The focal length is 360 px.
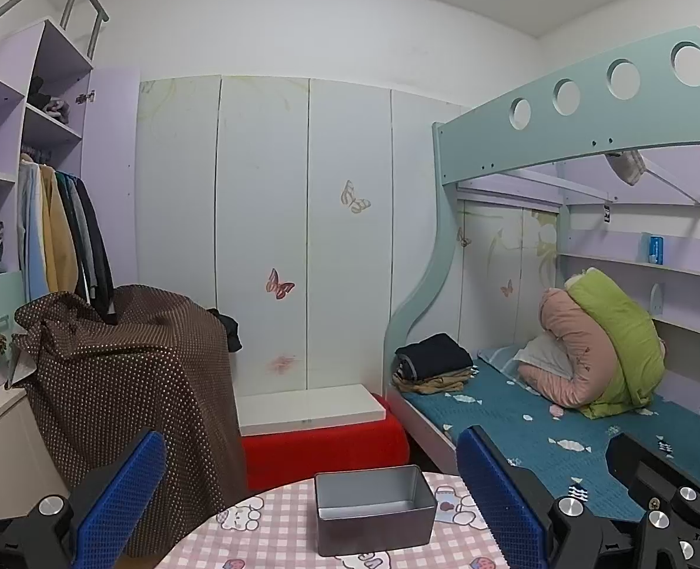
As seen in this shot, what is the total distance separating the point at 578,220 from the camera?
1.912 meters

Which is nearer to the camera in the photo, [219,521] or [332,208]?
[219,521]

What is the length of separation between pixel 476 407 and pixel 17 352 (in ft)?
5.219

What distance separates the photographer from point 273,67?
1.492m

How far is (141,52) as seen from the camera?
4.189 ft

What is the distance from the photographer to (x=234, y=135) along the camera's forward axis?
4.823 feet

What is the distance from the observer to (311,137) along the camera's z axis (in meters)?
1.570

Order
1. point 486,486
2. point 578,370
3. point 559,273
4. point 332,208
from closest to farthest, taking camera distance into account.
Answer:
point 486,486, point 578,370, point 332,208, point 559,273

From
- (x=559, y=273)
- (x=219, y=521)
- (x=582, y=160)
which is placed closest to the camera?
(x=219, y=521)

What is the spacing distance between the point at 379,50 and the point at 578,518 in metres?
2.037

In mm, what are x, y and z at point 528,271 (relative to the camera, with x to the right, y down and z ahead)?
(1051, -98, 1968)

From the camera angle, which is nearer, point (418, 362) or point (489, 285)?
point (418, 362)

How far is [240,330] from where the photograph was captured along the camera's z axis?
1563 millimetres

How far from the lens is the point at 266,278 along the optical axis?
1577 mm

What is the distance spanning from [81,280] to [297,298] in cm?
92.6

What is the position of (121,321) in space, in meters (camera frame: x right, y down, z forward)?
(-0.847, 0.120, 1.158)

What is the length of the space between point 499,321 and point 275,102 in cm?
162.6

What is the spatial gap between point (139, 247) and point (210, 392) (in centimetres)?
82.2

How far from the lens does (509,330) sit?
6.471ft

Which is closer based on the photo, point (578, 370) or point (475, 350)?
point (578, 370)

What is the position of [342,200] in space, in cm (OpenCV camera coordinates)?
(-3.0, -38.4, 164.0)

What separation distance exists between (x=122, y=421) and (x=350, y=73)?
5.711 ft

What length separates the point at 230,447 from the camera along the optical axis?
106.2 centimetres
